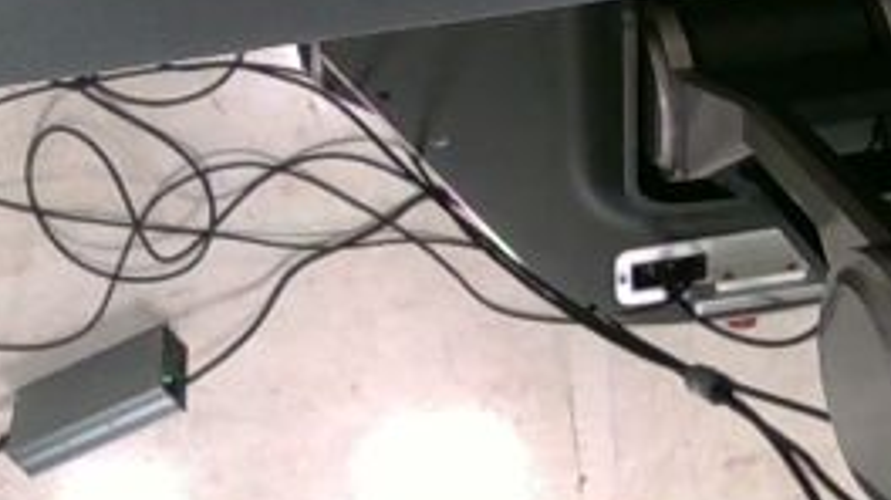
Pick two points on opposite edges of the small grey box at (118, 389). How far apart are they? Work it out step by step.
Real span ≈ 20.8 cm
Endpoints: (12, 437), (184, 361)
Span in the image = √((184 − 12)² + (437 − 361)²) = 188 px
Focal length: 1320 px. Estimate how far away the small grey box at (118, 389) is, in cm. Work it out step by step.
Distance from the camera = focal length × real span / span in the image = 1320 × 20.8 / 188 = 146.0 cm
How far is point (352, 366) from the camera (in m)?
1.485
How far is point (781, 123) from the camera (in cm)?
74.1
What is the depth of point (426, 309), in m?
1.440
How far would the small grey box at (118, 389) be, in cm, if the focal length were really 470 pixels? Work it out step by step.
Distance from the camera = focal length × real span / span in the image = 470 × 20.8 / 188 = 52.0 cm
